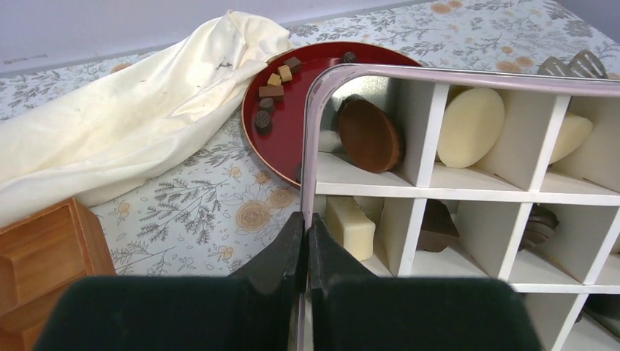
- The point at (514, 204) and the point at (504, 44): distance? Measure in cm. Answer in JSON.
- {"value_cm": 56.3}
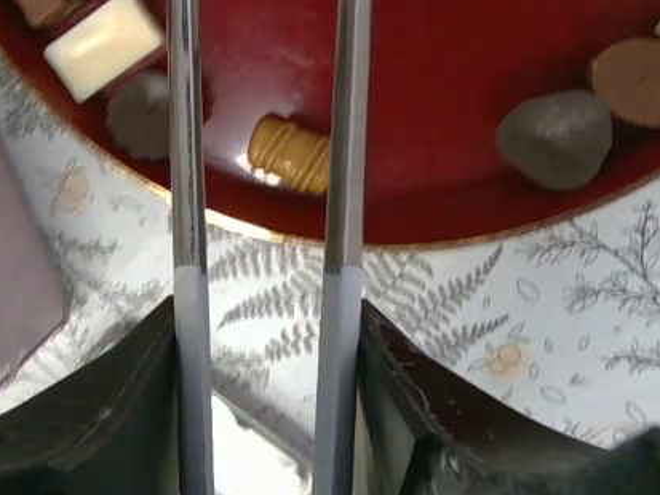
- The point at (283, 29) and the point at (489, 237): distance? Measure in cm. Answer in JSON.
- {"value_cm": 9.7}
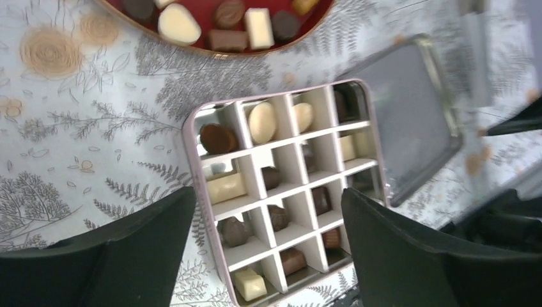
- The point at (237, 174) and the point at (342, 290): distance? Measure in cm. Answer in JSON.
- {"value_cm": 21.0}
